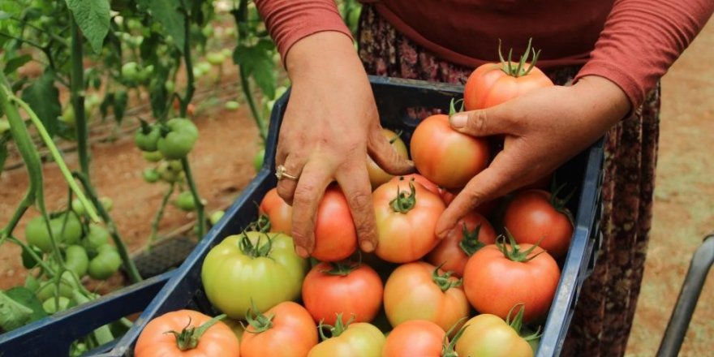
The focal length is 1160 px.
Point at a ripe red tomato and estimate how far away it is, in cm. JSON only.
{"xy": [511, 279], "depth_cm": 94.3}
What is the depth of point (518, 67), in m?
0.984
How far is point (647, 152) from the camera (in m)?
1.225
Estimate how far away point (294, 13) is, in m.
1.066
